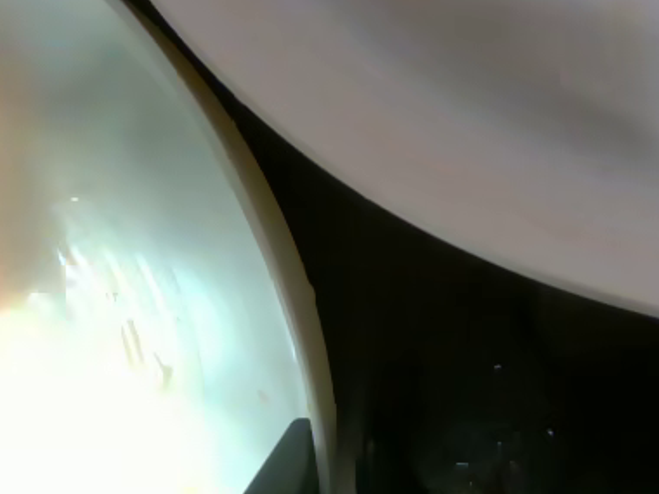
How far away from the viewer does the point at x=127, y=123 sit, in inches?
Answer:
~4 in
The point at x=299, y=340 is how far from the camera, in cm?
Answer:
~10 cm
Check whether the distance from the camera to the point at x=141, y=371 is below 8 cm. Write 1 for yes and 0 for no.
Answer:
0
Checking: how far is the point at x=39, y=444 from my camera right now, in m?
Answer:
~0.14 m
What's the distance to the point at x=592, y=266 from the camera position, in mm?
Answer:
~67 mm
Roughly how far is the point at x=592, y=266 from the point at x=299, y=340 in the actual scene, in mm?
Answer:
~49 mm
